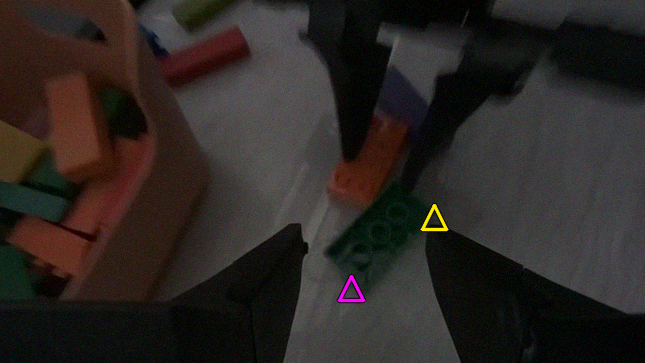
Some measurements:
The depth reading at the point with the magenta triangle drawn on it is 20 cm.
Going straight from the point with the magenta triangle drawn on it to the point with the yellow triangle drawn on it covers 7 cm.
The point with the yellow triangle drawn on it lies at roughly 22 cm from the camera.
